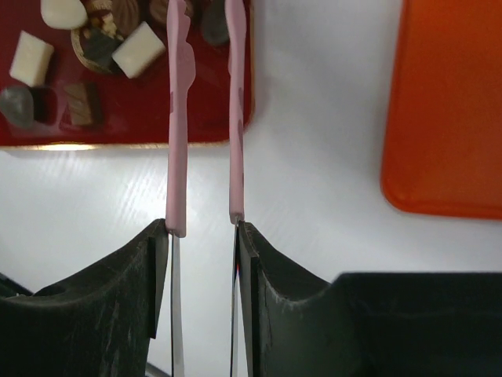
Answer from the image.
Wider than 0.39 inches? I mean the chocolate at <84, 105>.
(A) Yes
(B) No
(A)
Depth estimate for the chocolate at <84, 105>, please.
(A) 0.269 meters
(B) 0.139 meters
(A)
